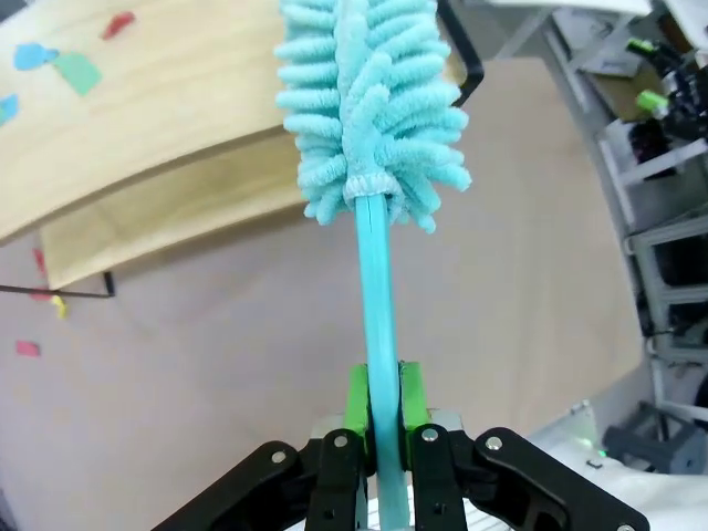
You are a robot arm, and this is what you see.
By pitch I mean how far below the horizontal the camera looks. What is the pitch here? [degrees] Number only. 80
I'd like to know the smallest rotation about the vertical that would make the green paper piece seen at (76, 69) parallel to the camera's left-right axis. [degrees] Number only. 42
